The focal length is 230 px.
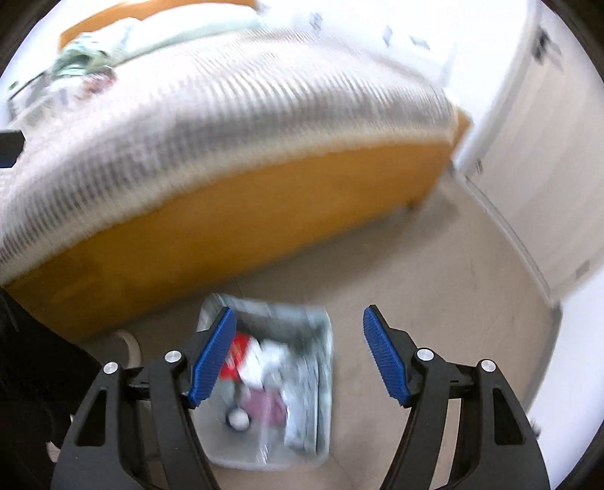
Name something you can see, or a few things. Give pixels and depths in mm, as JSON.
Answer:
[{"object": "red wrapper", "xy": [238, 357], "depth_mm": 367}, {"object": "lined trash bin", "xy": [324, 339], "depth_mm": 336}, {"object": "shoe", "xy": [128, 346], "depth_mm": 383}]

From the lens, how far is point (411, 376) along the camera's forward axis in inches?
2.52

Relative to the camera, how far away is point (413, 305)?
54.4cm

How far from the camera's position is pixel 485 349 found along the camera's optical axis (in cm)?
47.2

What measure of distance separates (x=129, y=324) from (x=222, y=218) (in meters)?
0.385

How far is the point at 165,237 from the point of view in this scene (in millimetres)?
279

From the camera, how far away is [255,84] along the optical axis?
8.55 inches

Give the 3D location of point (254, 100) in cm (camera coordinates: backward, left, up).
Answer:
(-21.4, 5.1, 16.5)

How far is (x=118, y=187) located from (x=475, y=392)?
312 millimetres

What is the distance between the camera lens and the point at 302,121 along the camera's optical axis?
25.3 centimetres

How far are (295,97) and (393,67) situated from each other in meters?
0.460

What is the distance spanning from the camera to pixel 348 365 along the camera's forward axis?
447 mm

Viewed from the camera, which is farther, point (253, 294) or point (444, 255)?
point (444, 255)

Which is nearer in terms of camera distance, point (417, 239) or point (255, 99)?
point (255, 99)

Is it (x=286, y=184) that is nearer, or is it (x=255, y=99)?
(x=255, y=99)

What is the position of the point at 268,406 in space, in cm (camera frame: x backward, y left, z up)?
(-34.5, 5.8, -28.1)

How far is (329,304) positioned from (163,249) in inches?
14.72

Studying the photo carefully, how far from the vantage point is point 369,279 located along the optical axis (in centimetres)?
57.7
